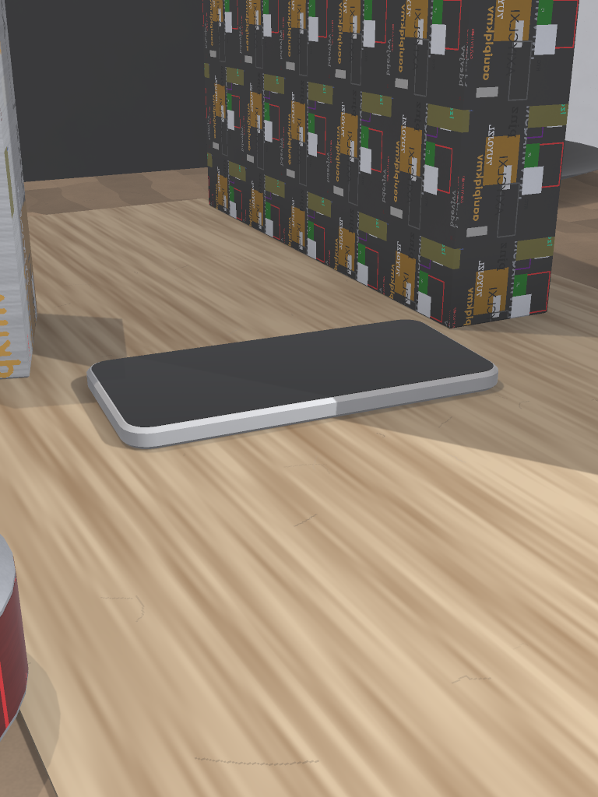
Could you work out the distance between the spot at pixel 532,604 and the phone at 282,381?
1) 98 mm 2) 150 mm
2)

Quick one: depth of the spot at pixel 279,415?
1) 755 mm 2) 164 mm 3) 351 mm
3)

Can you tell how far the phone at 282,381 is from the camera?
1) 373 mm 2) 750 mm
1)

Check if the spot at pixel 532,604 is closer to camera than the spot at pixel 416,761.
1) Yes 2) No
2)

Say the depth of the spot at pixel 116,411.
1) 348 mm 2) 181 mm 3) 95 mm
1)

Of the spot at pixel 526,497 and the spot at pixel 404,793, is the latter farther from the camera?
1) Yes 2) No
2)

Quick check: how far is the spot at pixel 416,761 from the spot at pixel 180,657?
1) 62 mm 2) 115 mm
1)

